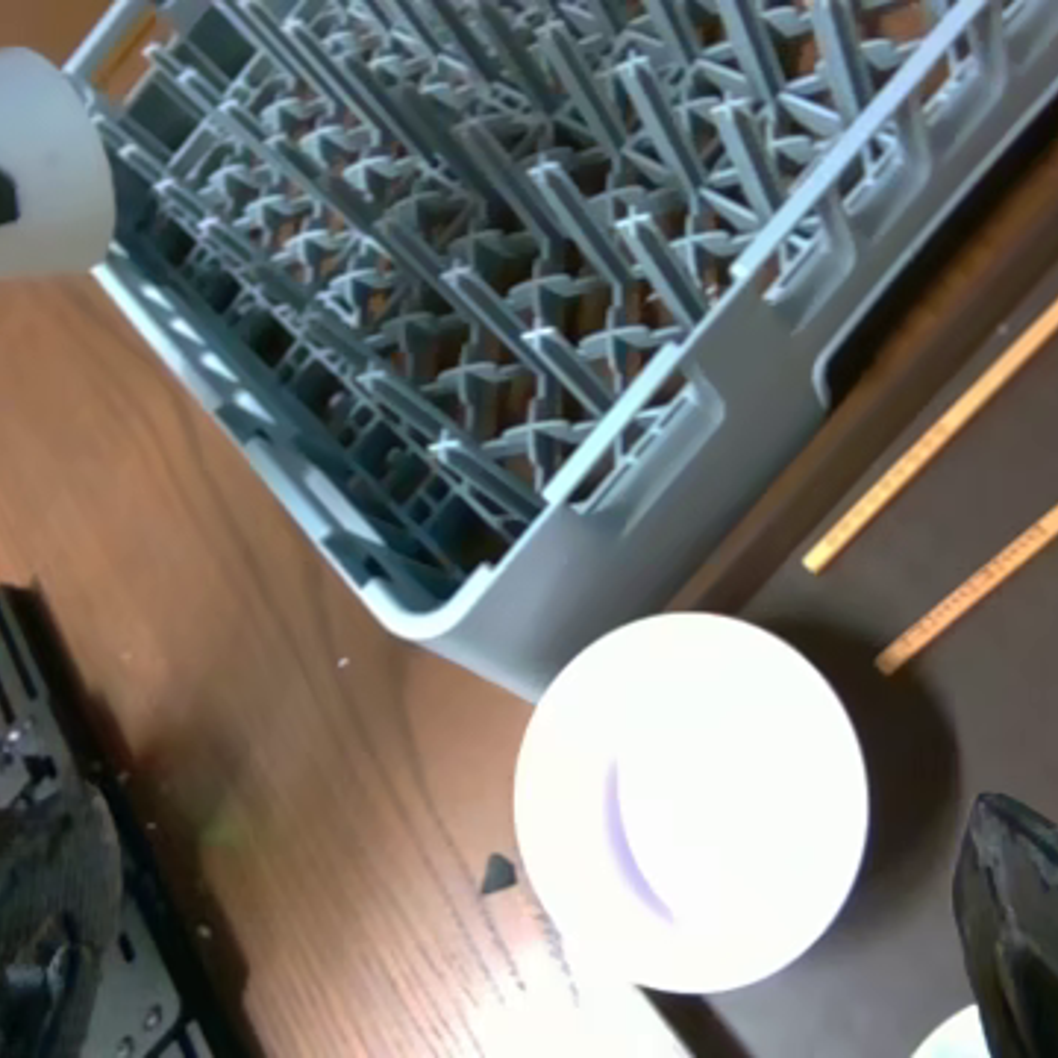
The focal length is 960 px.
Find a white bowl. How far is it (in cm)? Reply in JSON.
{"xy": [692, 809], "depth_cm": 34.9}
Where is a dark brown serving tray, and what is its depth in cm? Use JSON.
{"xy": [1044, 709], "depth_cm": 30.9}
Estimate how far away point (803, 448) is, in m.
0.374
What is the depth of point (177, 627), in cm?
51.8
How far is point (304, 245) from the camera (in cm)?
53.7
